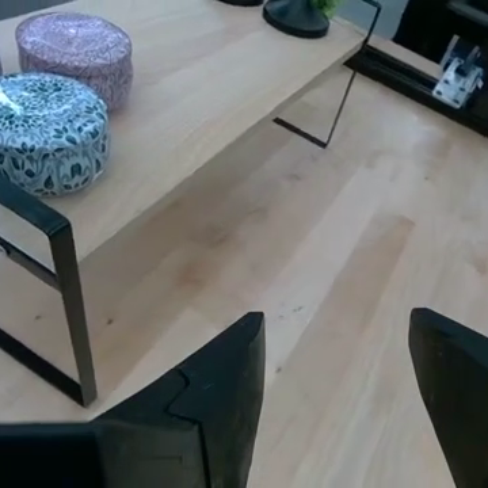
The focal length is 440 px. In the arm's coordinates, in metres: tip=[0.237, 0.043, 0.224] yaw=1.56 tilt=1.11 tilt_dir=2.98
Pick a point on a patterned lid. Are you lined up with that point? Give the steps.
Patterned lid: pixel (33, 110)
Spot straight below the gripper: below the picture
Error right in the picture ≈ -0.122 m
Error up in the picture ≈ 0.124 m
Picture right, in the arm's axes = (cos(yaw), sin(yaw)) = (cos(1.56), sin(1.56)) = (0.011, 1.000)
Picture up, in the arm's axes = (-sin(yaw), cos(yaw)) = (-1.000, 0.011)
Move = error right × picture right + error up × picture up = -0.122 × (0.011, 1.000) + 0.124 × (-1.000, 0.011) = (-0.125, -0.121) m
New position = tip + move = (0.237, 0.043) + (-0.125, -0.121) = (0.112, -0.078) m
Distance to move = √((-0.125)² + (-0.121)²) = 0.174 m
Lined up (within 0.02 m)? 0.174 ≥ 0.02, so no
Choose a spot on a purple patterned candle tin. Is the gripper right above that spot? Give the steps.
Purple patterned candle tin: pixel (75, 46)
Spot straight below the gripper: below the picture
Error right in the picture ≈ -0.124 m
Error up in the picture ≈ 0.187 m
Picture right, in the arm's axes = (cos(yaw), sin(yaw)) = (cos(1.56), sin(1.56)) = (0.011, 1.000)
Picture up, in the arm's axes = (-sin(yaw), cos(yaw)) = (-1.000, 0.011)
Move = error right × picture right + error up × picture up = -0.124 × (0.011, 1.000) + 0.187 × (-1.000, 0.011) = (-0.188, -0.122) m
New position = tip + move = (0.237, 0.043) + (-0.188, -0.122) = (0.049, -0.079) m
Distance to move = √((-0.188)² + (-0.122)²) = 0.224 m
Lined up (within 0.02 m)? 0.224 ≥ 0.02, so no
